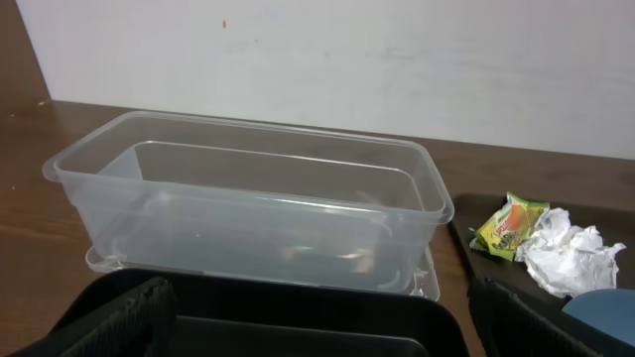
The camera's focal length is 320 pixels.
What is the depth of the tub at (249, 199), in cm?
24.9
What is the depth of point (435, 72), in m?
0.549
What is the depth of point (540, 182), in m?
0.506
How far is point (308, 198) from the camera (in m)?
0.241
